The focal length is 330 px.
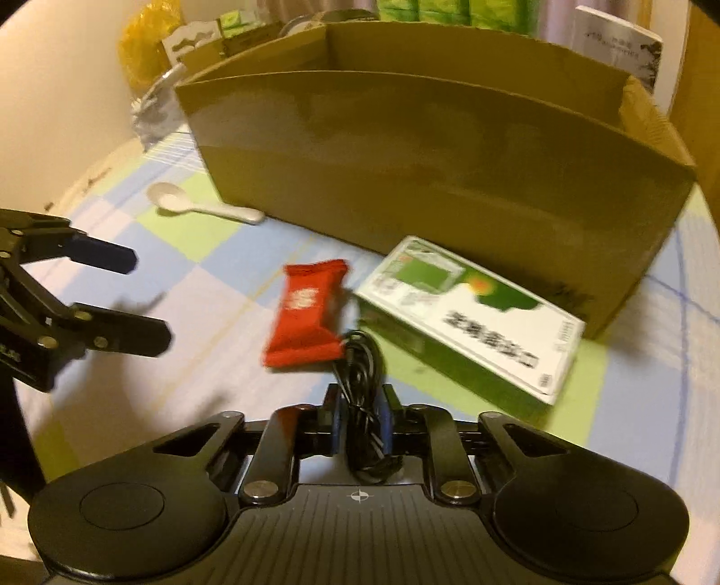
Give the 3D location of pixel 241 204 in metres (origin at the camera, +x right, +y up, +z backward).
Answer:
(-0.105, 0.095, -0.279)

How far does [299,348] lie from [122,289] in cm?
18.9

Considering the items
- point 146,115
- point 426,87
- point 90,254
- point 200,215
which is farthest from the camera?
point 146,115

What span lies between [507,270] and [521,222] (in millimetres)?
36

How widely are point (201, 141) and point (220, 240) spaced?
88 millimetres

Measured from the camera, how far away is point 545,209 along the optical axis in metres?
0.134

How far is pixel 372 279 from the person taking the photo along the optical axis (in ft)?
0.592

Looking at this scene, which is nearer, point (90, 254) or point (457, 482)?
point (457, 482)

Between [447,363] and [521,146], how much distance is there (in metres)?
0.109

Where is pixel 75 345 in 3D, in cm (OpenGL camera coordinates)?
(-11.2, -1.4, -9.8)

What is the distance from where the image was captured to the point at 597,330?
0.167 metres

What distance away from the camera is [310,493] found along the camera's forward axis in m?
0.057

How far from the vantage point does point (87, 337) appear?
0.335ft

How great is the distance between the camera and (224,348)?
0.198 m

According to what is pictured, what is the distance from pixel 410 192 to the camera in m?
0.173

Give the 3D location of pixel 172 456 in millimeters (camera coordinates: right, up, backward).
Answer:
(-41, -32, -61)

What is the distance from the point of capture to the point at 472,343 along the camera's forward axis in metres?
0.152

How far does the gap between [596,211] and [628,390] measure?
11.7 centimetres

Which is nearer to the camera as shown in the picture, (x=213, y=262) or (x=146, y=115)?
(x=213, y=262)

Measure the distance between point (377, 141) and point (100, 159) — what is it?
72.39 inches

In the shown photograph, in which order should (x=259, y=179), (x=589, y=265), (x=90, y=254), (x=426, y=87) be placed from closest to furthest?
1. (x=426, y=87)
2. (x=589, y=265)
3. (x=90, y=254)
4. (x=259, y=179)

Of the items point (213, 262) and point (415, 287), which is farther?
point (213, 262)

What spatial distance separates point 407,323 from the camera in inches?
6.42
